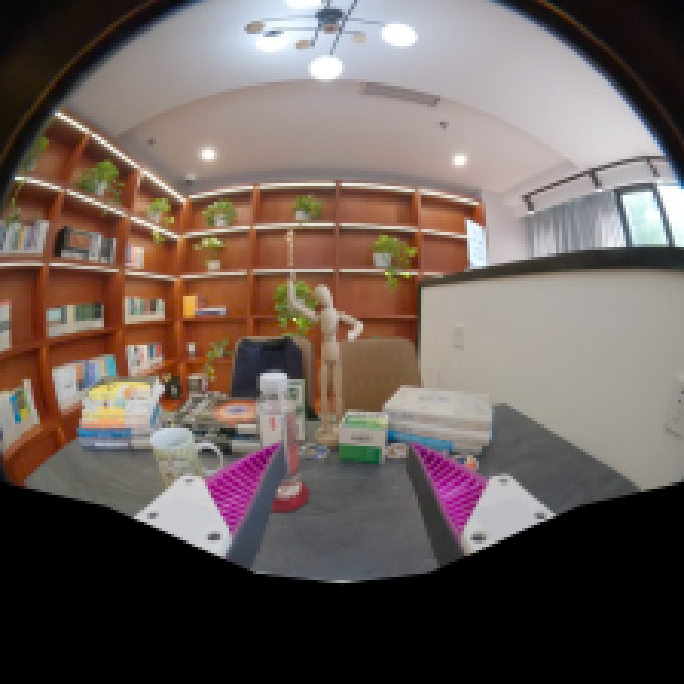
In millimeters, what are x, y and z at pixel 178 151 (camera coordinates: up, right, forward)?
(1649, -1437, 1493)

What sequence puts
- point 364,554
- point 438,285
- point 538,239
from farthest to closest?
point 538,239 > point 438,285 > point 364,554

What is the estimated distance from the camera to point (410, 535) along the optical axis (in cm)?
27.1

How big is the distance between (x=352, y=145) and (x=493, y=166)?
132.7cm

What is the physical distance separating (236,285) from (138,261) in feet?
3.438

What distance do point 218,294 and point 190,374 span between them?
89.5 cm

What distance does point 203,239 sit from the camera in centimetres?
236.3

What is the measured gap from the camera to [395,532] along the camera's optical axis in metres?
0.280

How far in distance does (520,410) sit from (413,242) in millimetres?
2259

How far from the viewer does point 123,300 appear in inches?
55.08

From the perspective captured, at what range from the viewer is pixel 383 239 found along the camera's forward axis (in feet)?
7.586

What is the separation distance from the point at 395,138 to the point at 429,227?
3.485 ft

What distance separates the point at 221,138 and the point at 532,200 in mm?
3007

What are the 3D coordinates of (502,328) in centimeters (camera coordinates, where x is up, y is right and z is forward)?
(3.9, 50.2, 73.8)

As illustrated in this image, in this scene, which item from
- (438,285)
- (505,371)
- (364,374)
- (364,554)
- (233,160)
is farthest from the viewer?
(233,160)

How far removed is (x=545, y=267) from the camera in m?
0.511

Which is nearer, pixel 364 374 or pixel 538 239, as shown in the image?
pixel 364 374

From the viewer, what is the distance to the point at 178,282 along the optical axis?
225.7 cm

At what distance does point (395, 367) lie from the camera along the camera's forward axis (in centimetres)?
118.2

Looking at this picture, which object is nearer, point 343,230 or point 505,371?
point 505,371

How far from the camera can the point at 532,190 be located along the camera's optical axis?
1.798m

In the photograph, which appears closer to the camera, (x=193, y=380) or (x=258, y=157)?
(x=258, y=157)

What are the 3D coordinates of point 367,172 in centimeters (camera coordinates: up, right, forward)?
(167.3, 24.1, 227.1)
